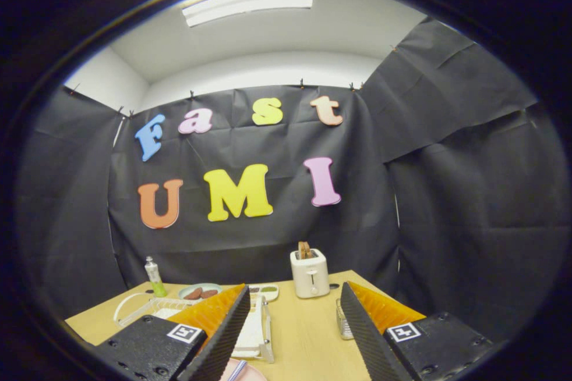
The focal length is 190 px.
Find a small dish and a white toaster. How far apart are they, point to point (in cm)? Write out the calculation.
Small dish: at (265, 290), depth ≈ 67.4 cm
White toaster: at (309, 273), depth ≈ 60.5 cm
Offset across the image ≈ 20.3 cm
Depth offset = 67.4 - 60.5 = 6.9 cm
Distance = √(offset across the image² + depth offset²) = √(20.3² + 6.9²) = 21.4 cm
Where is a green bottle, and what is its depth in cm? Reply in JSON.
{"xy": [155, 278], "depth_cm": 59.4}
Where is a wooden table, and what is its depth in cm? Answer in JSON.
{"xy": [303, 347], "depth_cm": 31.5}
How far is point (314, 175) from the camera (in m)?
0.986
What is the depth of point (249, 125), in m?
0.954
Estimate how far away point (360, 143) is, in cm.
102.4
